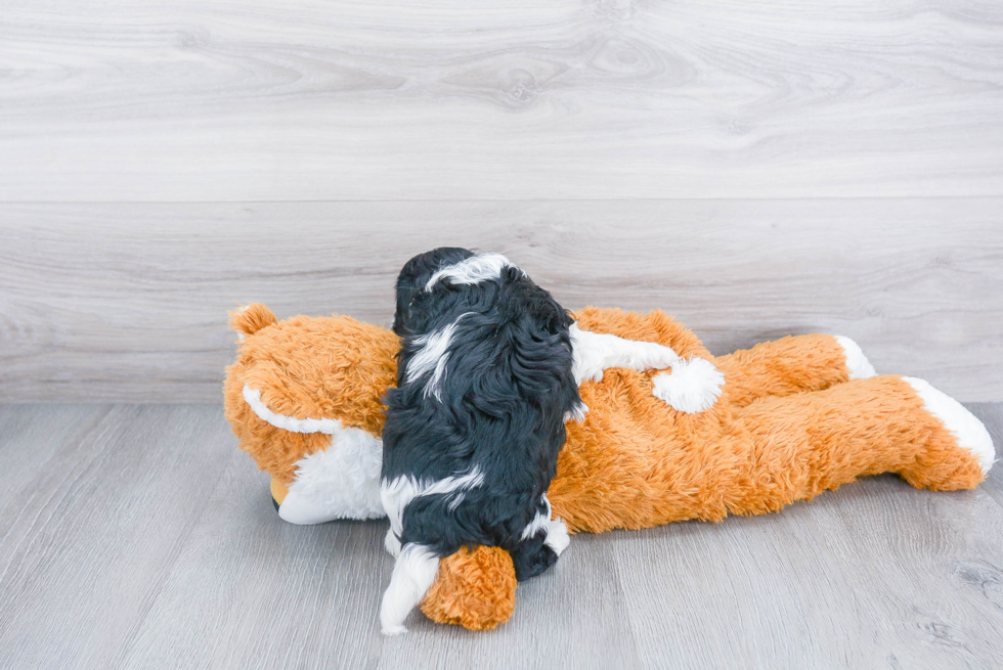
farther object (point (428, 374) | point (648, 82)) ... point (648, 82)
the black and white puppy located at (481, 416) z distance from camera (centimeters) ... 76.1
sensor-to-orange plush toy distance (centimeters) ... 85.8
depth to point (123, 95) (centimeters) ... 98.1
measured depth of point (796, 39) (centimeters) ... 95.1
